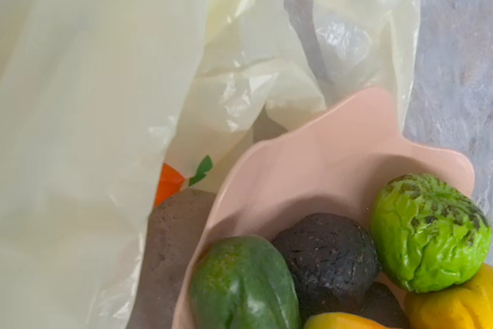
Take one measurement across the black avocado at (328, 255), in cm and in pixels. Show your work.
Physical span ≈ 4.7 cm
Opposite edges: (310, 214), (348, 301)
Span in pixels = √((348 - 310)² + (301 - 214)²) = 95 px
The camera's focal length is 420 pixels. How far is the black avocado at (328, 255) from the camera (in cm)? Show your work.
Distance = focal length · physical span / span in pixels = 420 · 4.7 / 95 = 20.8 cm
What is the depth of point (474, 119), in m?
0.40
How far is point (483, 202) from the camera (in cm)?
40.8
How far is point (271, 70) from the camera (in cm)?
17.4
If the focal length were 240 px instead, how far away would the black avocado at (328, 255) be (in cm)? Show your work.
Distance = focal length · physical span / span in pixels = 240 · 4.7 / 95 = 11.9 cm
